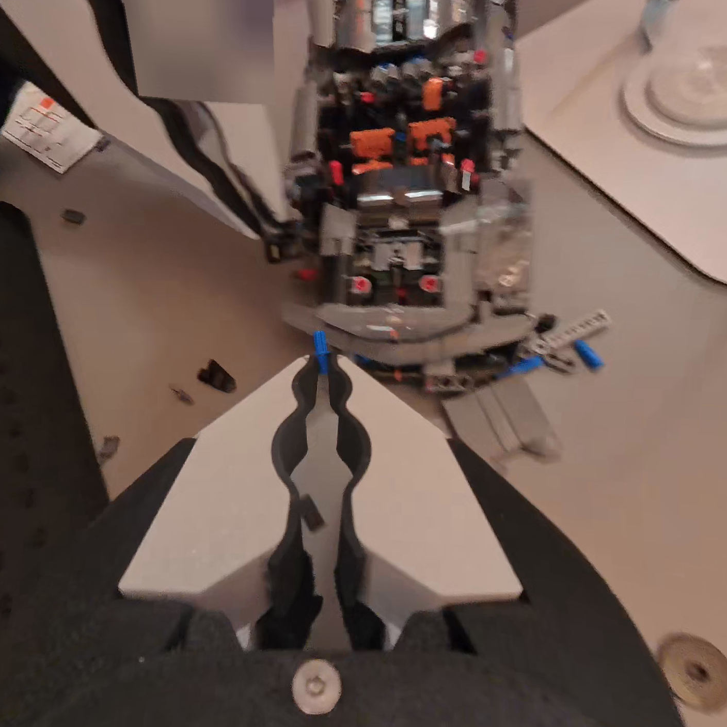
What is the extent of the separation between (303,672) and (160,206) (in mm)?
324

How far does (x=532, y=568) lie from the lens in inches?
2.68

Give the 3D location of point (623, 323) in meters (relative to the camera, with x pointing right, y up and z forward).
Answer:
(0.128, 0.018, 0.227)

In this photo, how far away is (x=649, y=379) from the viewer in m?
0.21

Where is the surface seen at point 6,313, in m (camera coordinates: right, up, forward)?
(-0.226, 0.031, 0.244)

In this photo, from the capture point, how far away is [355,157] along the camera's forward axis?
8.88 inches

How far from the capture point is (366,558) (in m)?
0.07

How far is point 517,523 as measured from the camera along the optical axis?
7.6 centimetres

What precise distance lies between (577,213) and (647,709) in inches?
10.09

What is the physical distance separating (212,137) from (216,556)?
0.33m

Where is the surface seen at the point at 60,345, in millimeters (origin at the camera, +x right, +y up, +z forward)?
(-196, 11, 249)

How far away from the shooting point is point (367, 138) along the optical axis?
0.715 feet

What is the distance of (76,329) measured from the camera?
25.8cm

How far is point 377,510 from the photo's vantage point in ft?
0.25

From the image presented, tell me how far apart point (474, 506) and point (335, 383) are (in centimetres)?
5.7

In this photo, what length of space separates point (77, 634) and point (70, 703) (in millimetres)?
12

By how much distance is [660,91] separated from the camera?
27.4cm
